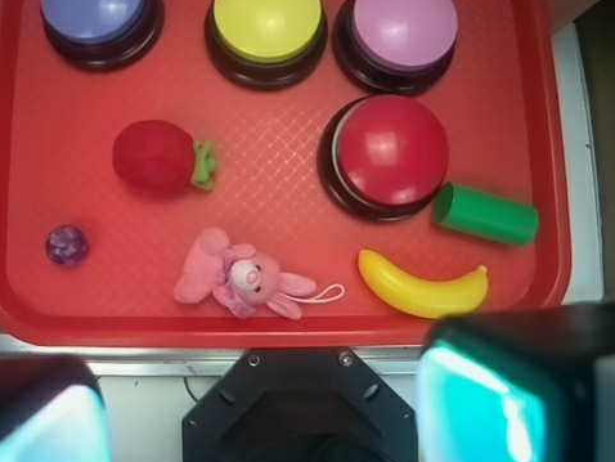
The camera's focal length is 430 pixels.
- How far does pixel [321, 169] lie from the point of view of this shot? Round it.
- 29 centimeters.
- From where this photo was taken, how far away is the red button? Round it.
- 26 centimeters.
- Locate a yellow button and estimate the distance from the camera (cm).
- [266, 14], 26 centimeters
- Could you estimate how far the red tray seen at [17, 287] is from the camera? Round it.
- 26 centimeters.
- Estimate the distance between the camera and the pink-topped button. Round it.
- 27 centimeters.
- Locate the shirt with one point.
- Not in this picture.
